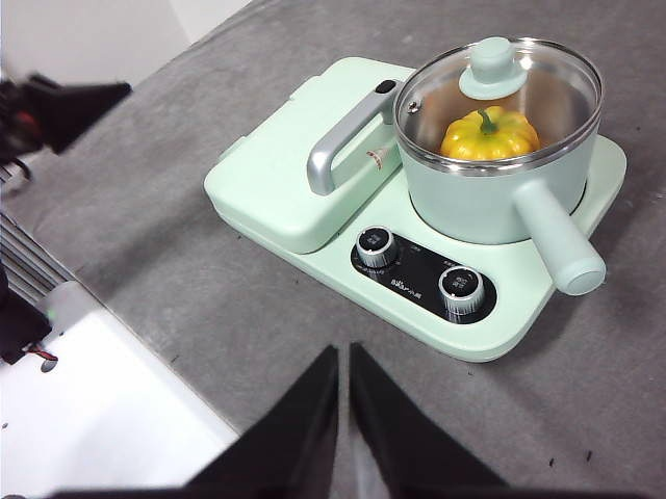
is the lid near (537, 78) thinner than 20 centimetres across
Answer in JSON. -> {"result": true}
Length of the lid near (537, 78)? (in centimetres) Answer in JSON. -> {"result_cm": 15.1}
